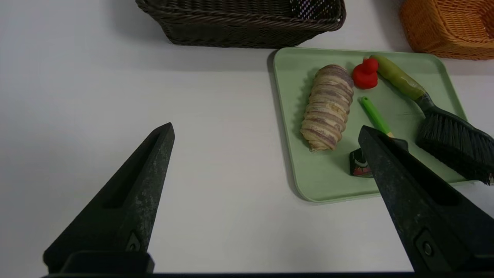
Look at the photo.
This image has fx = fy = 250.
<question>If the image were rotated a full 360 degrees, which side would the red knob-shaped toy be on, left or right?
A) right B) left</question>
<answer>A) right</answer>
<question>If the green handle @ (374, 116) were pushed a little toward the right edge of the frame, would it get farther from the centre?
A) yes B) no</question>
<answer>A) yes</answer>
